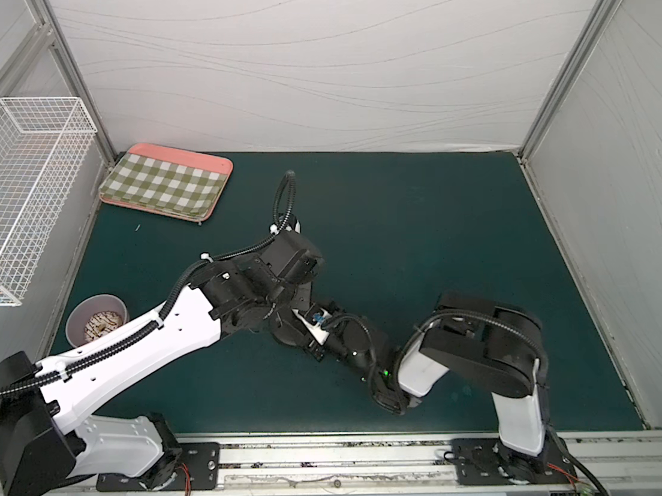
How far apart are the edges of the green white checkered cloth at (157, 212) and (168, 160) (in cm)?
15.8
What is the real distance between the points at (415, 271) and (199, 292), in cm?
60.0
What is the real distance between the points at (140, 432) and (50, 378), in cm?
24.8
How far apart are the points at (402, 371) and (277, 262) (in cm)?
28.4
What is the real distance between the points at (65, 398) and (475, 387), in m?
0.455
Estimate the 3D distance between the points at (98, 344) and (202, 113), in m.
0.815
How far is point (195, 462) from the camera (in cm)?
75.7
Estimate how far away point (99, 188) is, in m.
1.134
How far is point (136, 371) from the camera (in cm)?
45.0
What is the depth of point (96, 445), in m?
0.499
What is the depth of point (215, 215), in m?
1.111
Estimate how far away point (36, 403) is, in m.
0.465
